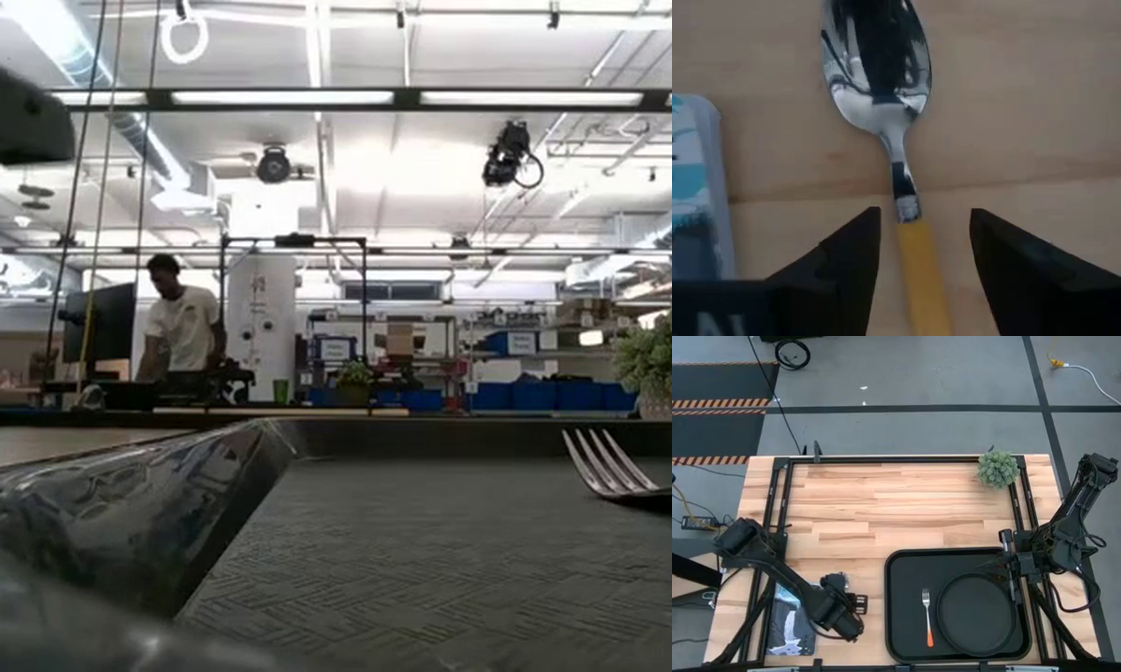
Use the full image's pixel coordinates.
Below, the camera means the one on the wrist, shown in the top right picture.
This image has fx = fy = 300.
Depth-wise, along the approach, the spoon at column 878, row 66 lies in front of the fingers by 0.028 meters.
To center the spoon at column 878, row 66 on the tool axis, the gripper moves 0.019 meters left and 0.053 meters up.
